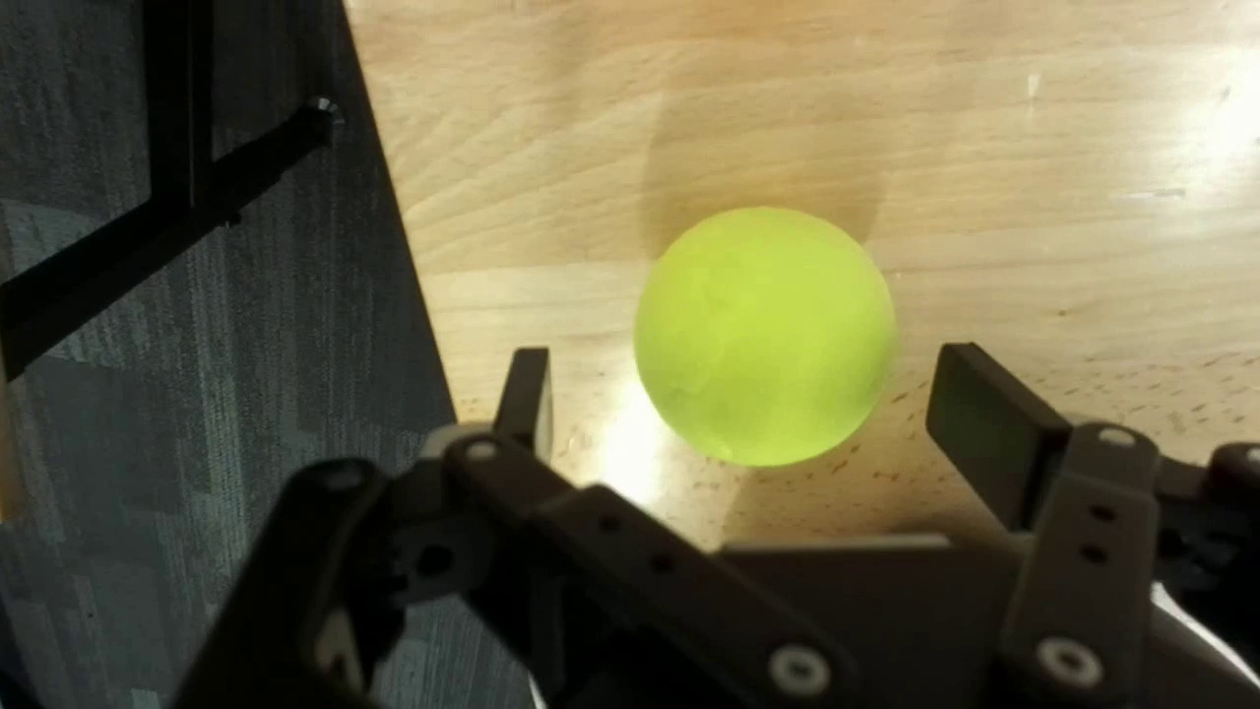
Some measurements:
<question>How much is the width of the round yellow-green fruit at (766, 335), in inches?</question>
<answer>2.2 inches</answer>
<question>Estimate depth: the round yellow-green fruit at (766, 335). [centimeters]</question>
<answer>14.7 centimeters</answer>
